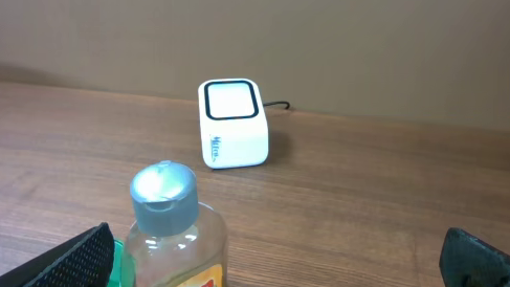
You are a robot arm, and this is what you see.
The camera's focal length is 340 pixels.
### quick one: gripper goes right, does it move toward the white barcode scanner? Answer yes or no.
No

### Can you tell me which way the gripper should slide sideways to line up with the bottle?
Left

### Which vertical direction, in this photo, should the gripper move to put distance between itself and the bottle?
Up

